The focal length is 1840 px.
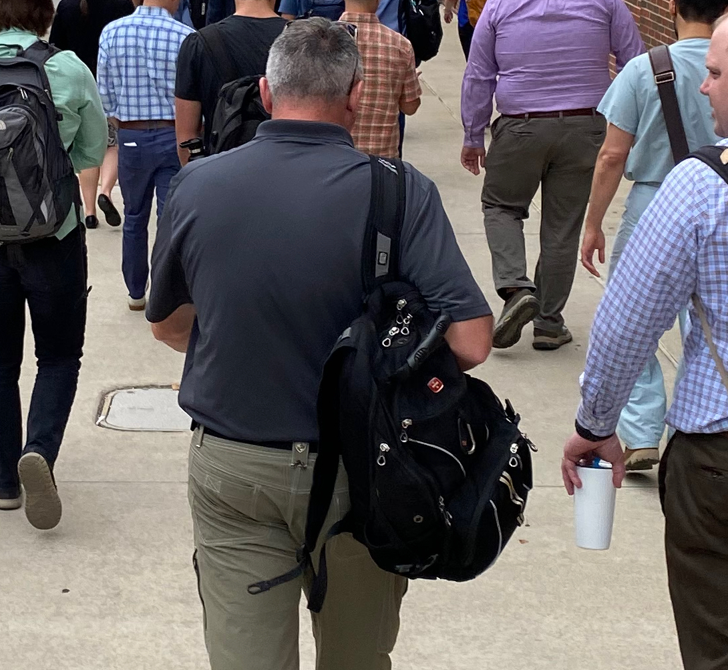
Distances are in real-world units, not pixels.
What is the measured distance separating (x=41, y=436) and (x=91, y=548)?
0.46m

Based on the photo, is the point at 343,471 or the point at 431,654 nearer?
the point at 343,471

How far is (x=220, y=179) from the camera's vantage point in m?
3.76

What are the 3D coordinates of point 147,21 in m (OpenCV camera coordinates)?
(-1.07, -1.56, 9.04)

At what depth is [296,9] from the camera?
12462 millimetres

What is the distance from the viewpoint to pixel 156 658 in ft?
18.2

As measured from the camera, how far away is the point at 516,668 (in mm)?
5526

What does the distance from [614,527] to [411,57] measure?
2766 mm

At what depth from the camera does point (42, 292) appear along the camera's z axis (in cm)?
641

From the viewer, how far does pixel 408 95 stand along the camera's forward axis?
8624 millimetres

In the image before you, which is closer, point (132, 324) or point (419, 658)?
point (419, 658)

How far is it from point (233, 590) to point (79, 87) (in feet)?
10.2

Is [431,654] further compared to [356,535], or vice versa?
[431,654]

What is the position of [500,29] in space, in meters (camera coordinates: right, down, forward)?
(0.65, -1.45, 8.70)

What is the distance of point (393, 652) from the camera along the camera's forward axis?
5.64 m

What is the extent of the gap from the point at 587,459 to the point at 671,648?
179 centimetres

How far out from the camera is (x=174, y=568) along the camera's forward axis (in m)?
6.28

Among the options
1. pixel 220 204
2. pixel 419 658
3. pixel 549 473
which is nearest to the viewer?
pixel 220 204

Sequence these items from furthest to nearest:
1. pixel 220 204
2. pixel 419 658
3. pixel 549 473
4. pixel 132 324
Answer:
pixel 132 324 > pixel 549 473 > pixel 419 658 > pixel 220 204

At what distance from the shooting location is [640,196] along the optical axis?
22.8ft

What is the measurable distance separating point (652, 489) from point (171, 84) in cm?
339

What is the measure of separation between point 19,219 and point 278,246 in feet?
8.45

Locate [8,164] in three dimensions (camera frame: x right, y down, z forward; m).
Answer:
(-1.17, -0.56, 6.00)
